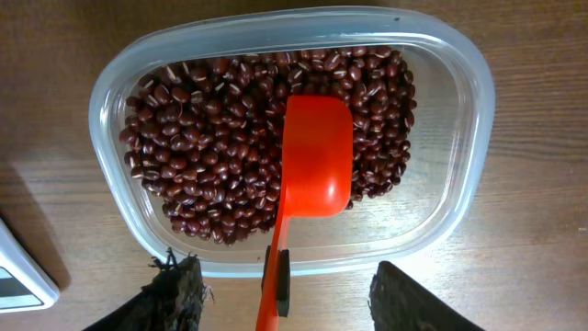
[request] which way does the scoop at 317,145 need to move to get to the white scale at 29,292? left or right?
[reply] Left
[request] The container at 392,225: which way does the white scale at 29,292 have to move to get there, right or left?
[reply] Right
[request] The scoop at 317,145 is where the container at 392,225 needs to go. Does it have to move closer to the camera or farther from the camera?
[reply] Closer
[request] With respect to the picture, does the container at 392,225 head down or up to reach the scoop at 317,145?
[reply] Up
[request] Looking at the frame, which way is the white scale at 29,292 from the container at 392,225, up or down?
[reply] Down
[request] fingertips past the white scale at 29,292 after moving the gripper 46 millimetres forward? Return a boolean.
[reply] False
